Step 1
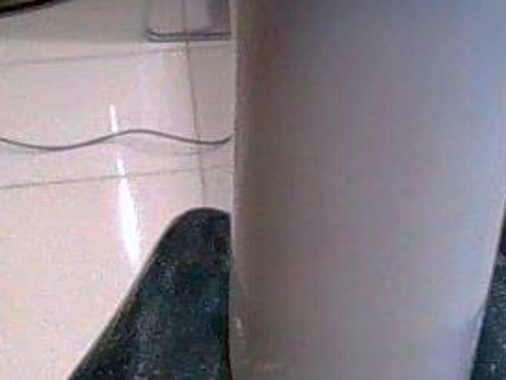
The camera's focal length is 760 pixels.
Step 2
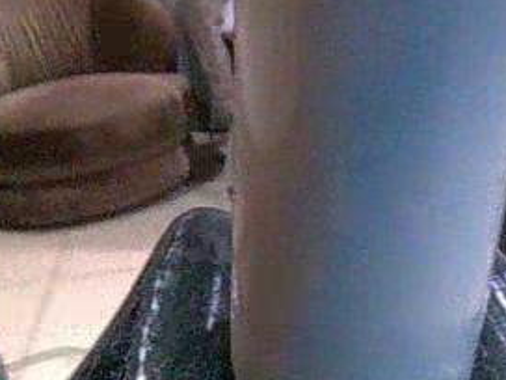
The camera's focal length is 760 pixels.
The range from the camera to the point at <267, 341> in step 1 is 60 mm.
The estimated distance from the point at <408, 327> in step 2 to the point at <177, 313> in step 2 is 22 mm.
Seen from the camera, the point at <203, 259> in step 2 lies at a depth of 73 mm.
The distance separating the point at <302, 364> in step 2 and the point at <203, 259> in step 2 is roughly 18 mm.
